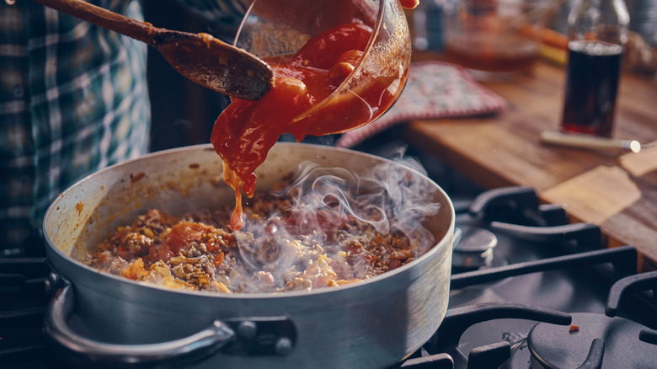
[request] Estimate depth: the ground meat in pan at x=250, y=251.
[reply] 23.9 inches
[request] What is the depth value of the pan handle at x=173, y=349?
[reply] 17.7 inches
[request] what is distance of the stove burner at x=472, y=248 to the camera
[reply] 25.3 inches
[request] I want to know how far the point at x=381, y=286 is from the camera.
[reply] 18.9 inches
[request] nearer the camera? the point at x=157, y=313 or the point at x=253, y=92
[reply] the point at x=157, y=313
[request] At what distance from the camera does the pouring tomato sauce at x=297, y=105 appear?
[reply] 21.5 inches
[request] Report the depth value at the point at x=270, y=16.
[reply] 24.5 inches
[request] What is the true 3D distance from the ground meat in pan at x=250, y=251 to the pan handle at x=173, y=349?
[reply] 6.5 inches
